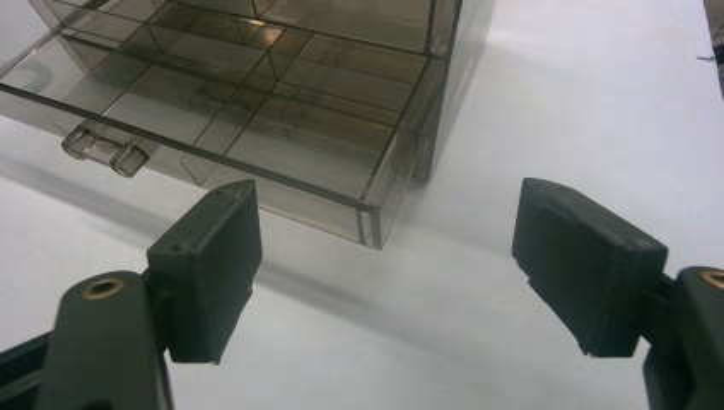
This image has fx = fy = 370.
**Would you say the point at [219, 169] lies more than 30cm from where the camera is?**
no

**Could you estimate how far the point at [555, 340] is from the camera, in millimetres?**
151mm or so.

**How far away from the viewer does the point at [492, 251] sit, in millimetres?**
The point at [492, 251] sits about 174mm away.

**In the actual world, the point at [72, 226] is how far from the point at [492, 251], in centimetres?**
Roughly 21.0cm.

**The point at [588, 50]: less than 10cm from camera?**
no

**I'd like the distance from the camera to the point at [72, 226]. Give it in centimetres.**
Roughly 18.8cm.

